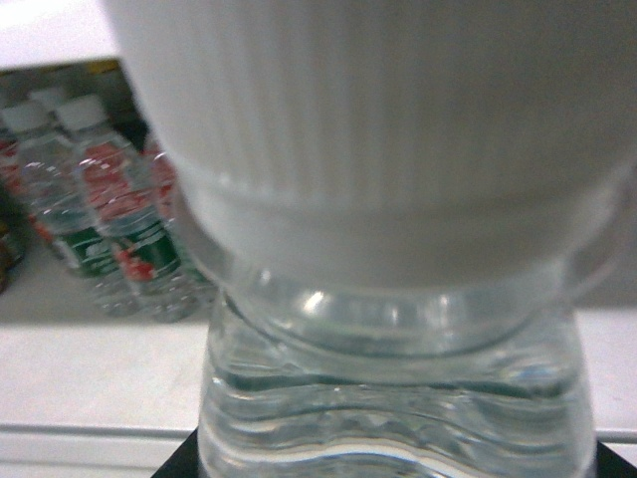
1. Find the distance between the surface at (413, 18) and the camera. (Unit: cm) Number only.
18.7
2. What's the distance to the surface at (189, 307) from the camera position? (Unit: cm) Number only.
41.0
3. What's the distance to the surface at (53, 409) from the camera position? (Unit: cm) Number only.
34.7
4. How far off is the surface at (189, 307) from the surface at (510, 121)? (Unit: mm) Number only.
338
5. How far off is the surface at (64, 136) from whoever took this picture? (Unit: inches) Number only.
13.4
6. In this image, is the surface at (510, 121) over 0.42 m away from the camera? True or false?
False.
